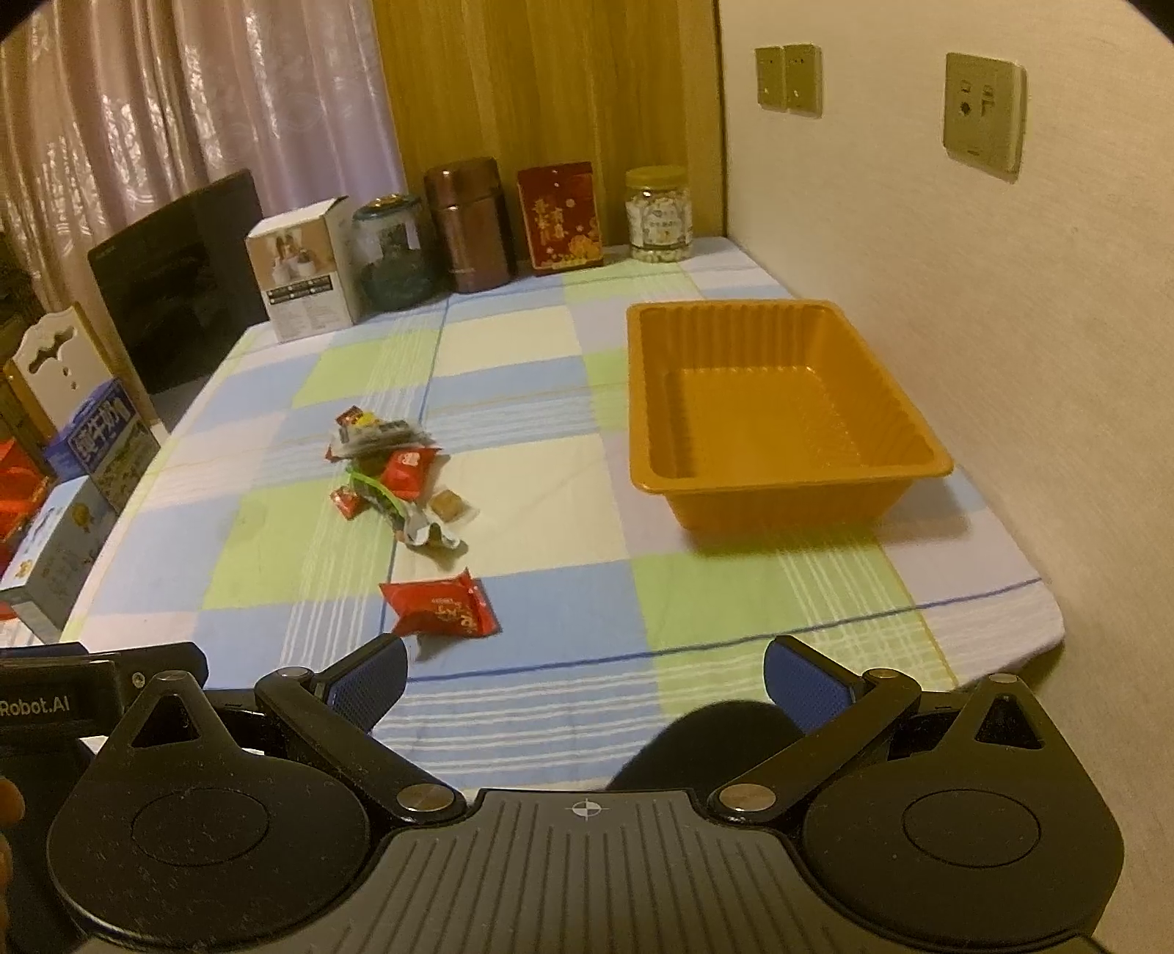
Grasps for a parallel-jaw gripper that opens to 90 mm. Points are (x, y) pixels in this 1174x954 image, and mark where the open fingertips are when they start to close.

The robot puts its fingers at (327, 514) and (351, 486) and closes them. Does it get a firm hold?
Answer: No

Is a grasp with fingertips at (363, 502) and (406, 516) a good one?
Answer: No

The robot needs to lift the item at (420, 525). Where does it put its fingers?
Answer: [[367, 524], [407, 495]]

